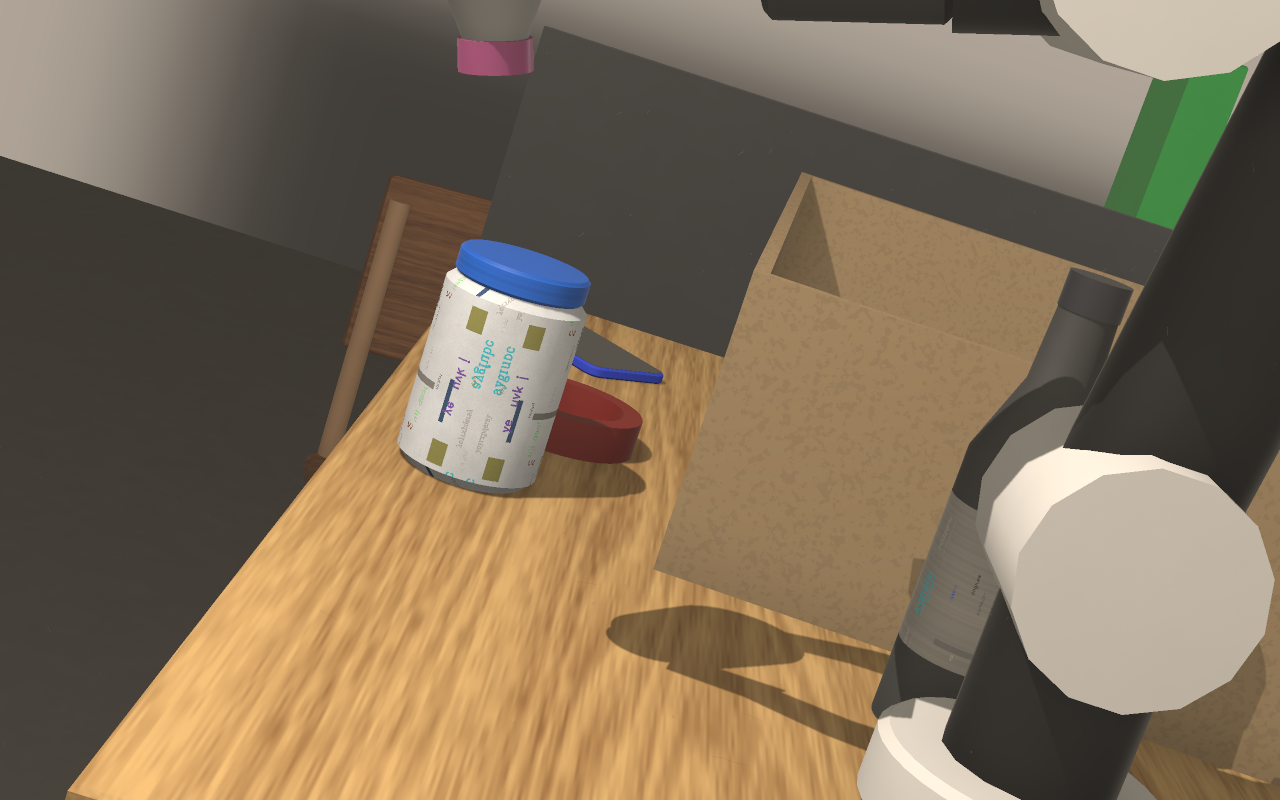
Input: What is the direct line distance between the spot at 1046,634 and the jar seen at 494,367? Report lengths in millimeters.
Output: 386mm
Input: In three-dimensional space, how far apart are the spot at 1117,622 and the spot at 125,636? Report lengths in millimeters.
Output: 2371mm
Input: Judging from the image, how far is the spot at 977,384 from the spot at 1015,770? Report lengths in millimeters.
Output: 256mm
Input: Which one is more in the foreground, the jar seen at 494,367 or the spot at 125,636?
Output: The jar seen at 494,367
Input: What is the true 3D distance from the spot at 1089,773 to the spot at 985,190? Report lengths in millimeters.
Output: 1008mm
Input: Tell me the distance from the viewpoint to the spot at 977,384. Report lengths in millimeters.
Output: 959mm
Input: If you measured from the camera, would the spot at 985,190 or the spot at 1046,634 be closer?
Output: The spot at 1046,634
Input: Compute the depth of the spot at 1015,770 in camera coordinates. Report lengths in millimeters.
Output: 758mm
